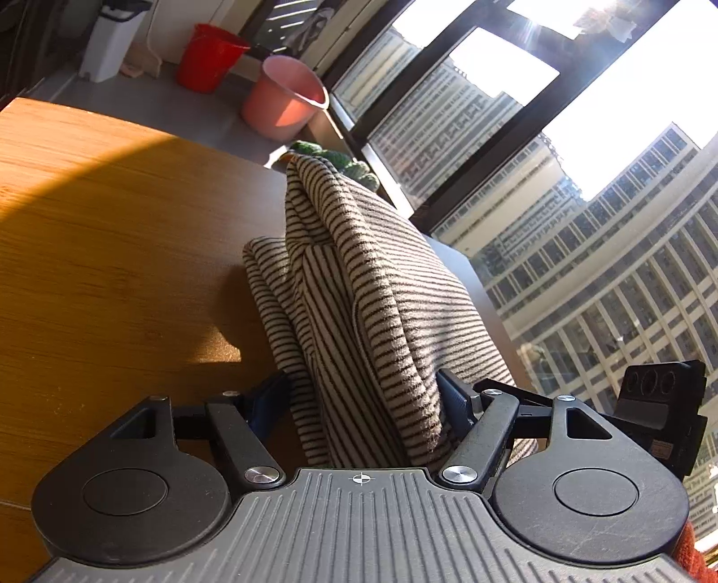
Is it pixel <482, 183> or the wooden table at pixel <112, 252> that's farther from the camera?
pixel <482, 183>
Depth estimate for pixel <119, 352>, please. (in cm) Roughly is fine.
11
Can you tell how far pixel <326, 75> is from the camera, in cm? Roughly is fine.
181
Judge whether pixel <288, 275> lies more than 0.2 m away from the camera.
No
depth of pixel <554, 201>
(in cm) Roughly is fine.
92
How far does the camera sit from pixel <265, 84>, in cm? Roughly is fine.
133
